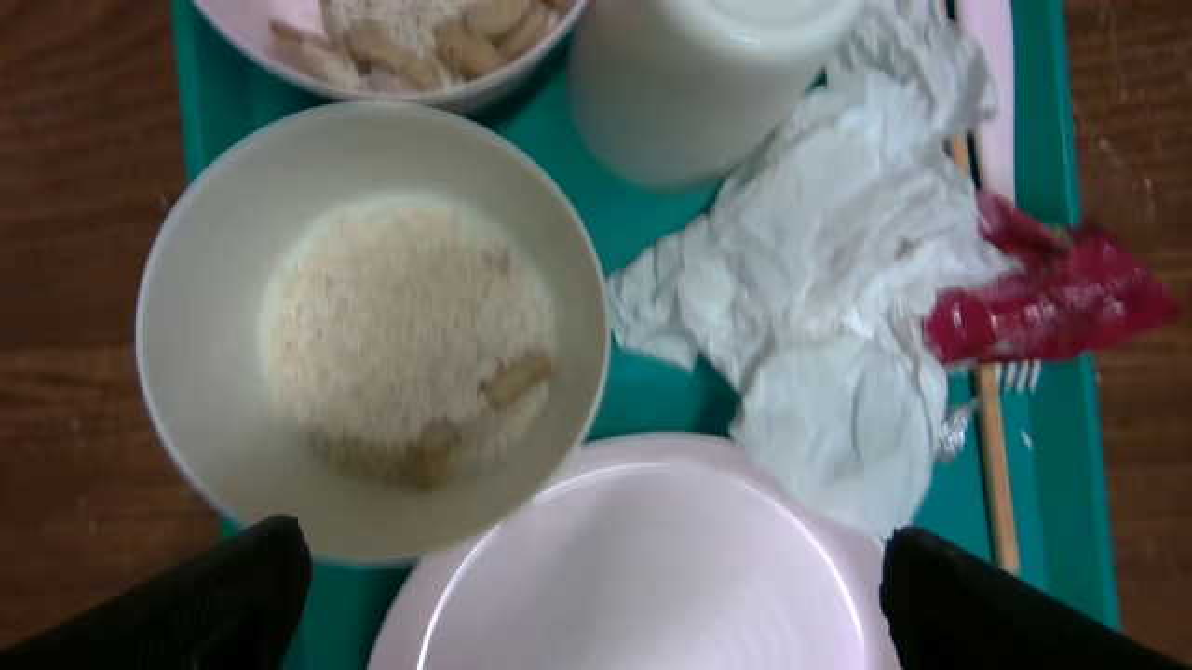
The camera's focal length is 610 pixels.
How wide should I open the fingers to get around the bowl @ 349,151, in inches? About 4.7 inches
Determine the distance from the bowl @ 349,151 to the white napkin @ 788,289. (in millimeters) About 135 millimeters
